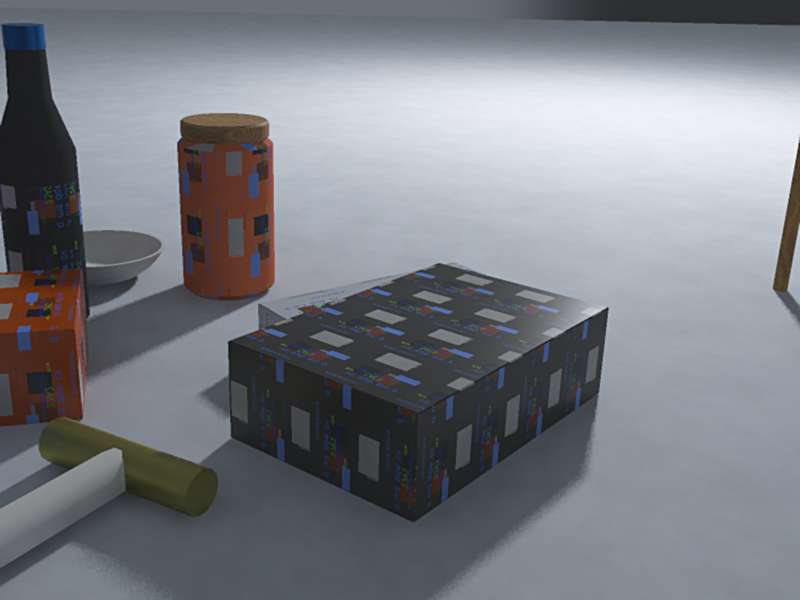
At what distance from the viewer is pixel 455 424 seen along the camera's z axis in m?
0.52

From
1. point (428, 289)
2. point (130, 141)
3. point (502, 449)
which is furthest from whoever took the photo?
point (130, 141)

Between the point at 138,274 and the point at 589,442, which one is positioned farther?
the point at 138,274

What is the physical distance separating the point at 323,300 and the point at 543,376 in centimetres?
19.4

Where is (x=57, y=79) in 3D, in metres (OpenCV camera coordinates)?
(-0.789, -0.508, 2.165)

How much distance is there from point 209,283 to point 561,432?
35.1 centimetres

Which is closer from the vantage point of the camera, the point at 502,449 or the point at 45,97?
the point at 502,449

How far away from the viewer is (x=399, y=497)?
0.51 m

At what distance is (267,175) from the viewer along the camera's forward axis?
0.80 m

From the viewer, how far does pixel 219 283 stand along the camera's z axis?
2.658 feet

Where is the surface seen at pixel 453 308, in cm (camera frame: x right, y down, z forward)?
(3.6, 0.6, 63.2)

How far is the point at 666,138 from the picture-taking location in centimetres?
168.4

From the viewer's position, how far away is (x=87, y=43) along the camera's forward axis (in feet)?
9.88

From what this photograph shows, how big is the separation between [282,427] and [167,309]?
0.28m

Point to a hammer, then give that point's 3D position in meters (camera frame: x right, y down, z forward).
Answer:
(98,483), at (-0.159, 0.097, 0.497)

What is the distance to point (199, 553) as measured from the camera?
47.5 centimetres

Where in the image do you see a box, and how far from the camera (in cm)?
(415,382), 51.9 cm

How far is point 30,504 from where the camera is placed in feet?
1.53

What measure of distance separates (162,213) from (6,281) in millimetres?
435
